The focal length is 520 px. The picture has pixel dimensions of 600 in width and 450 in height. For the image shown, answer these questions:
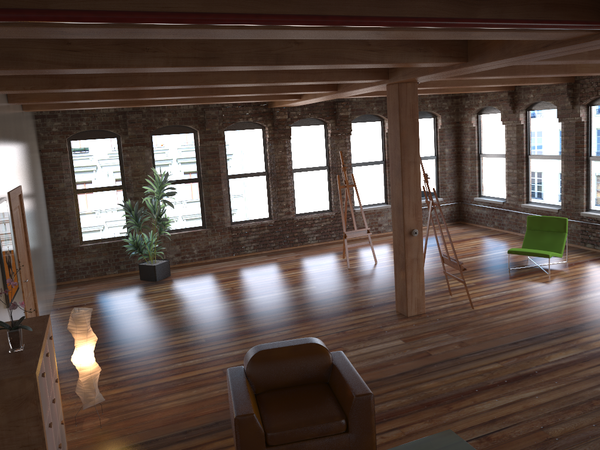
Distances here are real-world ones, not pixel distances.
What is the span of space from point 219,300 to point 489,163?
291 inches

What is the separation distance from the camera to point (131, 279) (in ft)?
32.2

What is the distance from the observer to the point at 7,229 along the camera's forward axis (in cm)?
509

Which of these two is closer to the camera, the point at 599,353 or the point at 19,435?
the point at 19,435

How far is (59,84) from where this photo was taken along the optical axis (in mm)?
5116

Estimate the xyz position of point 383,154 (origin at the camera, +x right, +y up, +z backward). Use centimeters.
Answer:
(198, 109, -1231)

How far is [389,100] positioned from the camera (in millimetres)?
6759

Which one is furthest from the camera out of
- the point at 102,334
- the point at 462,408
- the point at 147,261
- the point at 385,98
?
the point at 385,98

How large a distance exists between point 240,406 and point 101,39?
2926 millimetres

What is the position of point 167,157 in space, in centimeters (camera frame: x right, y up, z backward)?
(-267, 87, -1048)

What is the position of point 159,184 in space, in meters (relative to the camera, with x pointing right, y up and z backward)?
(-2.60, 0.30, -9.57)

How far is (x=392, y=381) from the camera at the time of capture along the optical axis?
5.24 metres

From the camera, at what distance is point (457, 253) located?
10.1 metres

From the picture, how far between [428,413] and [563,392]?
132 centimetres

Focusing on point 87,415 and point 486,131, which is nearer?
point 87,415

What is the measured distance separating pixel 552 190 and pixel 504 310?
468cm

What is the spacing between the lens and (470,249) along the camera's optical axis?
409 inches

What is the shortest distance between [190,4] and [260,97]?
628 cm

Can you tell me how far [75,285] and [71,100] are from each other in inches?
174

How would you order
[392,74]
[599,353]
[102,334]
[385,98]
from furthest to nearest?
[385,98]
[102,334]
[392,74]
[599,353]

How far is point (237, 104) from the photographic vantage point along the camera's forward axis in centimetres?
1067

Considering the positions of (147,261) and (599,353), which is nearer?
(599,353)

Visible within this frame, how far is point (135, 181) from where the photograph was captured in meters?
10.1
